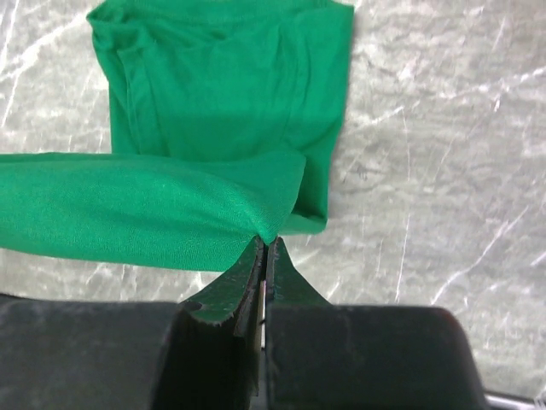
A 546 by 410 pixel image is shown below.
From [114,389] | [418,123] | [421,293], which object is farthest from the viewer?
[421,293]

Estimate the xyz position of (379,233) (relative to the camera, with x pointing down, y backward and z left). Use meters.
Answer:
(0.030, -0.328, -0.097)

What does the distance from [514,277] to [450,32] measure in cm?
23.9

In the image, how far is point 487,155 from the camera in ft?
1.01

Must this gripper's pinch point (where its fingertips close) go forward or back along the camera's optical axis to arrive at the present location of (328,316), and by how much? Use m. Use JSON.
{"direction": "back", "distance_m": 0.116}

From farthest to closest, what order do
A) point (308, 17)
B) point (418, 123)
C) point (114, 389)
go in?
point (418, 123), point (308, 17), point (114, 389)

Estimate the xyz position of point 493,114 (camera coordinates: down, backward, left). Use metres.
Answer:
(-0.080, -0.303, -0.195)

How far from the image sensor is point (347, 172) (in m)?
0.32

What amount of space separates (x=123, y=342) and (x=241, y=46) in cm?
31.3

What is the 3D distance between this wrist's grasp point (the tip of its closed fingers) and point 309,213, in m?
0.18

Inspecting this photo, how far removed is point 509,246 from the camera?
0.32 metres

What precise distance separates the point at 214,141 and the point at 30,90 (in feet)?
0.66

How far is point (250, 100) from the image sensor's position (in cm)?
30.9

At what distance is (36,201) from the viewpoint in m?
0.16

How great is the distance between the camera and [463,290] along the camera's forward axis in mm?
330

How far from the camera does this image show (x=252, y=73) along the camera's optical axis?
1.002 ft

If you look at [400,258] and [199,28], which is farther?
[400,258]

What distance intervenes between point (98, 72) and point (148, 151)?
96 mm

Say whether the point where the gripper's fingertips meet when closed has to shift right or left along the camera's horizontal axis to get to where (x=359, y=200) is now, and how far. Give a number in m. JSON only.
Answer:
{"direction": "right", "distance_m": 0.083}

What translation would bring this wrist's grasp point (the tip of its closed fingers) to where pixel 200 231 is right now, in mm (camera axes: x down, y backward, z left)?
(-6, -5, 31)

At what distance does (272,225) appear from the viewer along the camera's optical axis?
0.469ft

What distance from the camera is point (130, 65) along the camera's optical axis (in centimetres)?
30.8

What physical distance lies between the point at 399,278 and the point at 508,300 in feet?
0.36

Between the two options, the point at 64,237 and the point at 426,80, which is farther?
the point at 426,80

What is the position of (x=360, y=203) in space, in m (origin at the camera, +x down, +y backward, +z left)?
(0.001, -0.325, -0.078)

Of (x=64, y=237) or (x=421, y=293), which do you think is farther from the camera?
(x=421, y=293)

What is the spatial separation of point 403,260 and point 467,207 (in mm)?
78
